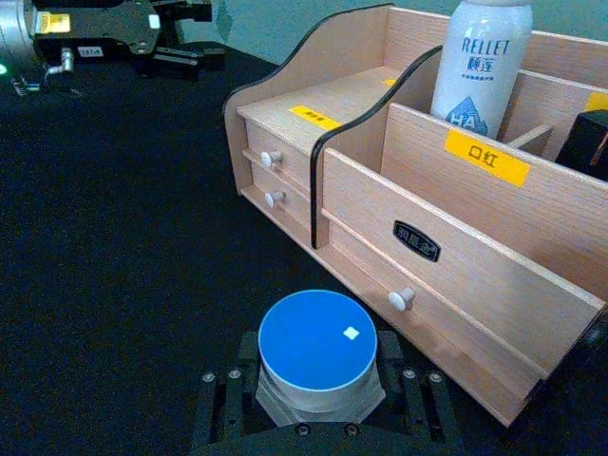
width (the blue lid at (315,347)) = 47 millimetres
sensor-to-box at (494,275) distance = 166 millimetres
